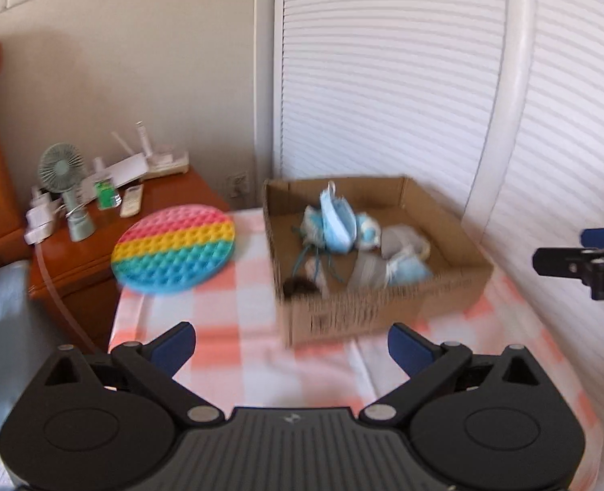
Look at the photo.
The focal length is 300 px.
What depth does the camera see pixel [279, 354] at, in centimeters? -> Approximately 30.3 cm.
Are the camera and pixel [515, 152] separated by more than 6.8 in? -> Yes.
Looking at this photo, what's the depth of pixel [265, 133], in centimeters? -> Approximately 102.2 cm.
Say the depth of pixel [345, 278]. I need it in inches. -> Approximately 14.5 in.
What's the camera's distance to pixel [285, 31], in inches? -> Approximately 30.2 in.
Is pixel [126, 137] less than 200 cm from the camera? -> Yes.
